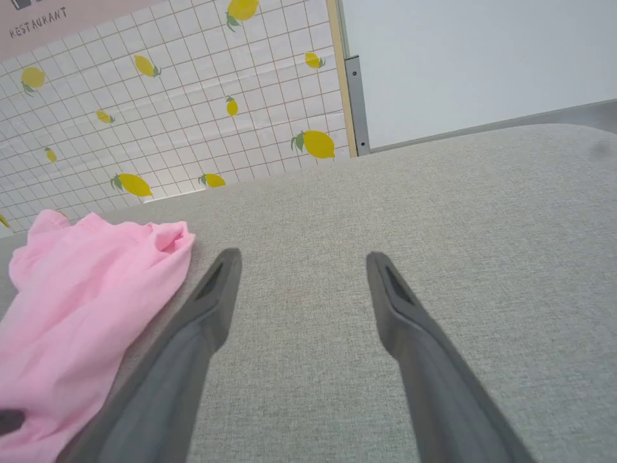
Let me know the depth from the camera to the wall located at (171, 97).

81.7cm

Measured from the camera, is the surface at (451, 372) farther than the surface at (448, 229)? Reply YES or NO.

NO

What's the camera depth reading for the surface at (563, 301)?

18.8cm

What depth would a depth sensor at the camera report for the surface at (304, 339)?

19.8cm

